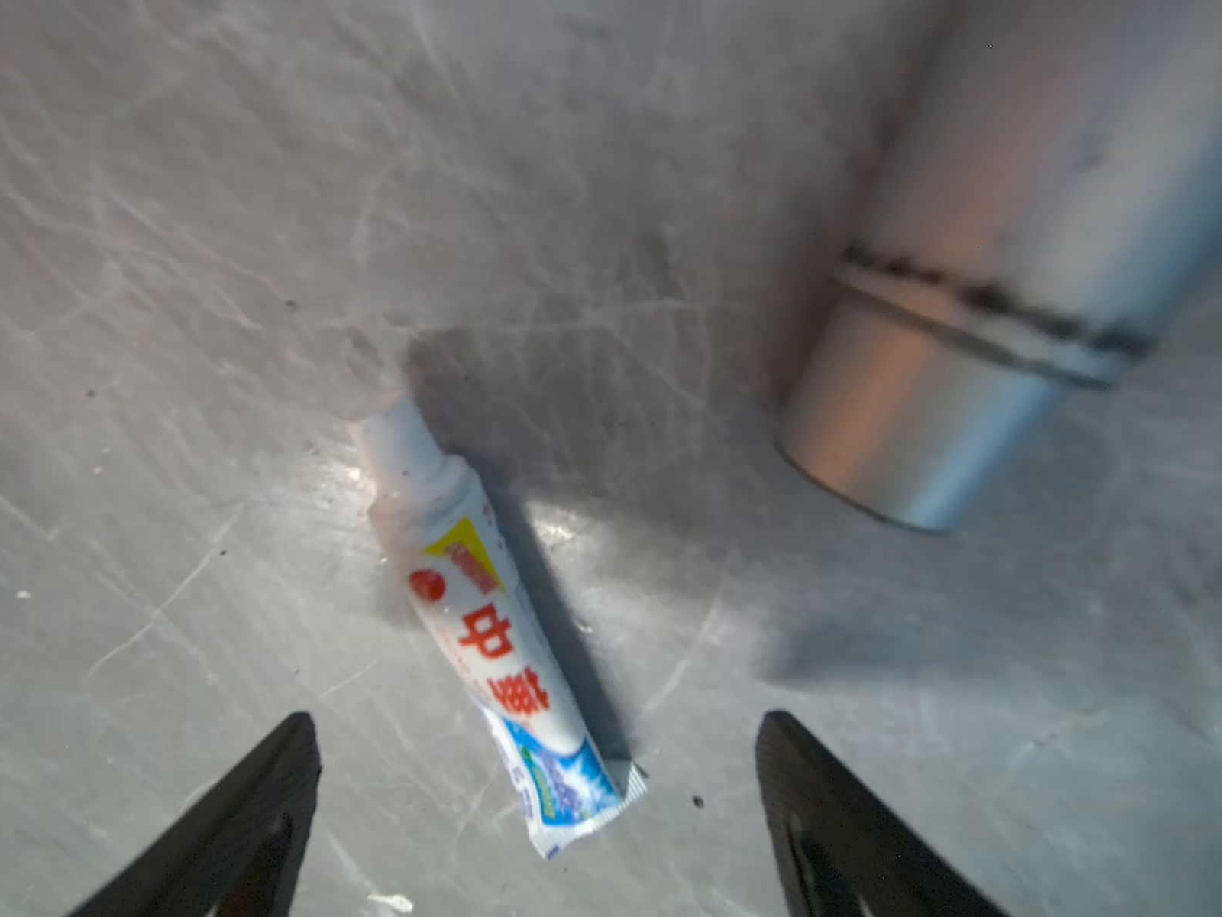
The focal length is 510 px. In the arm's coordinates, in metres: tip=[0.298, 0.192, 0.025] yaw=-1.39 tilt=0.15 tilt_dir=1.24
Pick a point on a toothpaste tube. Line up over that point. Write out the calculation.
Toothpaste tube: at (494, 627)
Where the gripper would land: (541, 731)
Offset right in the image ~ -0.009 m
Offset up in the image ~ 0.023 m
Image right, in the arm's axes = (cos(yaw), sin(yaw)) = (cos(-1.39), sin(-1.39)) = (0.180, -0.984)
Image up, in the arm's axes = (-sin(yaw), cos(yaw)) = (0.984, 0.180)
Move = offset right * image right + offset up * image up = -0.009 * (0.180, -0.984) + 0.023 * (0.984, 0.180) = (0.021, 0.013) m
New position = tip + move = (0.298, 0.192) + (0.021, 0.013) = (0.319, 0.205) m
Length of the move = sqrt(0.021**2 + 0.013**2) = 0.025 m
Lined up before moving (within 0.02 m)? 0.025 >= 0.02, so no
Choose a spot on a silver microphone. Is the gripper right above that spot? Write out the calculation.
Silver microphone: at (970, 318)
Where the gripper would land: (541, 731)
Offset right in the image ~ 0.044 m
Offset up in the image ~ 0.075 m
Image right, in the arm's axes = (cos(yaw), sin(yaw)) = (cos(-1.39), sin(-1.39)) = (0.180, -0.984)
Image up, in the arm's axes = (-sin(yaw), cos(yaw)) = (0.984, 0.180)
Move = offset right * image right + offset up * image up = 0.044 * (0.180, -0.984) + 0.075 * (0.984, 0.180) = (0.082, -0.030) m
New position = tip + move = (0.298, 0.192) + (0.082, -0.030) = (0.380, 0.162) m
Length of the move = sqrt(0.082**2 + (-0.030)**2) = 0.087 m
Lined up (within 0.02 m)? 0.087 >= 0.02, so no
